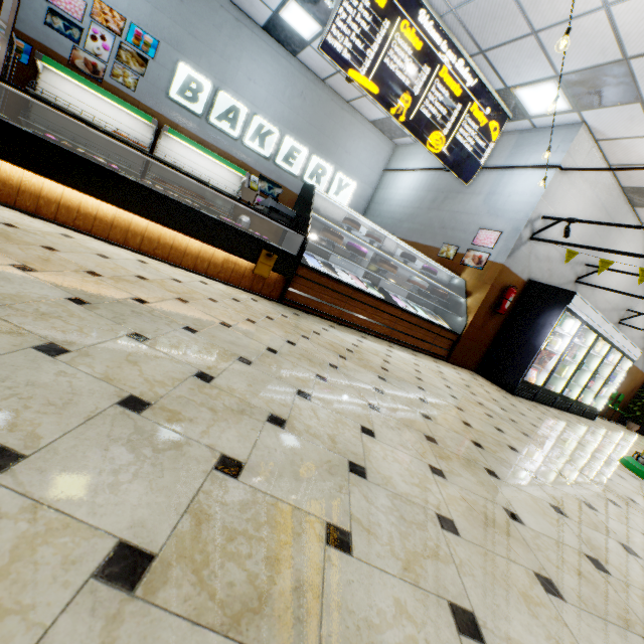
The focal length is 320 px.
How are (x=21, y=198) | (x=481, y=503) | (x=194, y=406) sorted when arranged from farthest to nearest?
(x=21, y=198)
(x=481, y=503)
(x=194, y=406)

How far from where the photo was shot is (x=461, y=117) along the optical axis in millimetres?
6023

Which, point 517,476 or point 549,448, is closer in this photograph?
point 517,476

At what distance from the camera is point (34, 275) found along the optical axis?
6.18ft

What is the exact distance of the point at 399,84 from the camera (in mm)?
5301

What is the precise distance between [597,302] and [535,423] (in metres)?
6.11

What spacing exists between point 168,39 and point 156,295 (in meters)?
7.58

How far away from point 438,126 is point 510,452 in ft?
18.6

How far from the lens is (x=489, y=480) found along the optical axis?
6.73 feet

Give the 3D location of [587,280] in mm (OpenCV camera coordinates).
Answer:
(6552, -1032, 7957)

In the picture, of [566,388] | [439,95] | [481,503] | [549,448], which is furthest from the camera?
[566,388]

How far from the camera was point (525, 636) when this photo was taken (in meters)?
1.03

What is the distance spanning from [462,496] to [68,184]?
4033 mm

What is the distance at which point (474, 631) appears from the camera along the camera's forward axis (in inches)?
38.0

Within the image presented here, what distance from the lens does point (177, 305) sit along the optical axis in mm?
2510

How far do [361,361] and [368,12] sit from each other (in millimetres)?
5077

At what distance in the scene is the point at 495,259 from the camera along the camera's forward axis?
6.43 m

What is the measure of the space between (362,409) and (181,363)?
121 centimetres

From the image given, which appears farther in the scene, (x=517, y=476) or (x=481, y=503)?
(x=517, y=476)

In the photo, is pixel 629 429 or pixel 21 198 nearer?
pixel 21 198

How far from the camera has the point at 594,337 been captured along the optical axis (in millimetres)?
7328

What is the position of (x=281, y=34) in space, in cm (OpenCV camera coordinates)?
(-94, -663, 743)

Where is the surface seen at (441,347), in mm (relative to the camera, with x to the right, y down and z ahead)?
(2408, 518, 6504)
